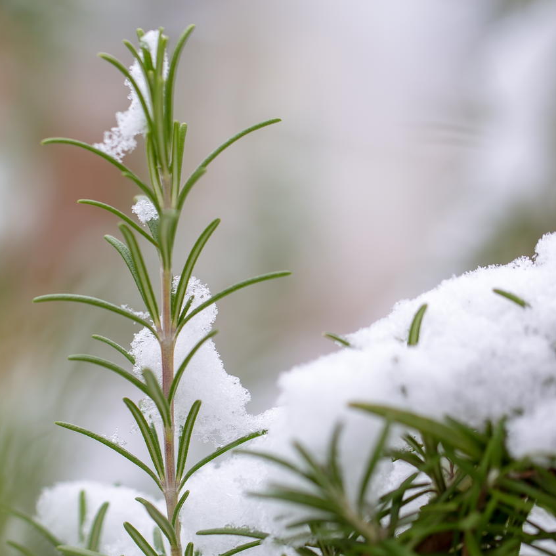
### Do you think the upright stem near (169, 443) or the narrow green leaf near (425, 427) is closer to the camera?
The narrow green leaf

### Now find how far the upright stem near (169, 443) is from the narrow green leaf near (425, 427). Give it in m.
Approximately 0.062 metres

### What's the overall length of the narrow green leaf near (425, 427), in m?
Approximately 0.024 metres

